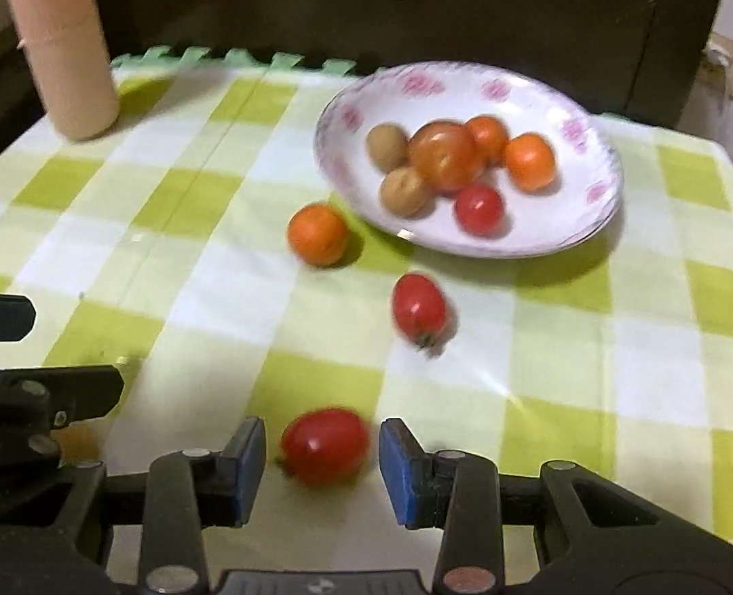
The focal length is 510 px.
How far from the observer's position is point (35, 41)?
25.6cm

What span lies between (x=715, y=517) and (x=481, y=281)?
0.562ft

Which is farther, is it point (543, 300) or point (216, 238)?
point (216, 238)

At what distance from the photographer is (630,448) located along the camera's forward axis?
0.203m

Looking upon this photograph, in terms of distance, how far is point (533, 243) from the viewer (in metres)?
0.255

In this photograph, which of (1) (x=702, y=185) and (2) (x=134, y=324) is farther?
(1) (x=702, y=185)

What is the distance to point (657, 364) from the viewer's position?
22.8 cm

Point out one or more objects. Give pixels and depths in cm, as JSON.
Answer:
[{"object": "tall pink ribbed cylinder", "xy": [58, 17], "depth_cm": 25.0}, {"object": "red tomato", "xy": [419, 305], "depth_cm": 22.5}, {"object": "white floral bowl", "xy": [586, 222], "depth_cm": 24.8}]

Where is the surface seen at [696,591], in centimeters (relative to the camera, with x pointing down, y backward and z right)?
(3.8, -4.8, 4.5)

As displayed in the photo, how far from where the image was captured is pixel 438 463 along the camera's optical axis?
0.102 metres

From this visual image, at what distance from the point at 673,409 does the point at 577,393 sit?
5.5cm

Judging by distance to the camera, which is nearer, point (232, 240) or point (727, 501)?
point (727, 501)

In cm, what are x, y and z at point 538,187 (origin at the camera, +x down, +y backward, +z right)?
(-6.4, -28.2, 10.2)

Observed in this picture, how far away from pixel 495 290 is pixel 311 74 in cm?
24.3

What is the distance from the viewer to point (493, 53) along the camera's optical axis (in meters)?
0.355

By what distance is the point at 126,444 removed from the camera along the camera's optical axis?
20.0 cm

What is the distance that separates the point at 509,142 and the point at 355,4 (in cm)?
18.0

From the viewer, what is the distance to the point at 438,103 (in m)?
0.335
